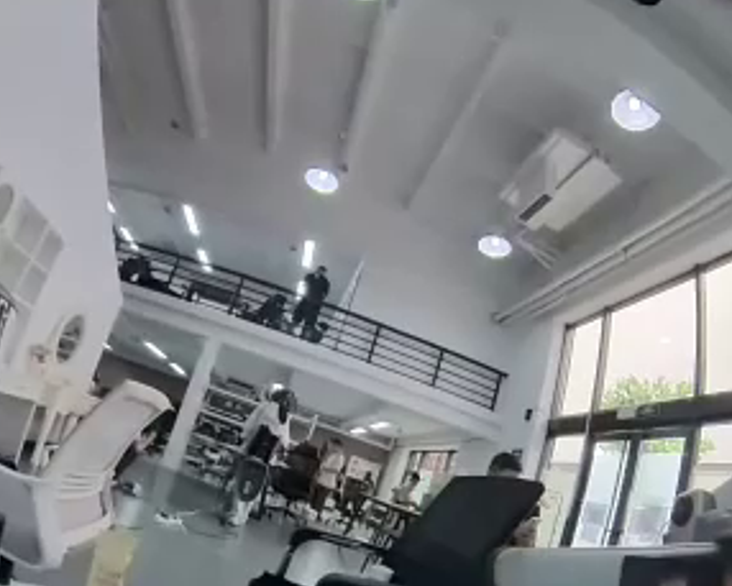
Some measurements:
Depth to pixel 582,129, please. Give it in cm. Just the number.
493.4
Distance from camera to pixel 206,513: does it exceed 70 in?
Yes.
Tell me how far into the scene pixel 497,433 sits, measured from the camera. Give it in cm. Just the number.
605.7
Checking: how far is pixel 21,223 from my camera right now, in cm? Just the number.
209.2
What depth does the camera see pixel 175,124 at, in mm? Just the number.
6361
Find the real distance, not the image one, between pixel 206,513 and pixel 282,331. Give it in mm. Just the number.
3432
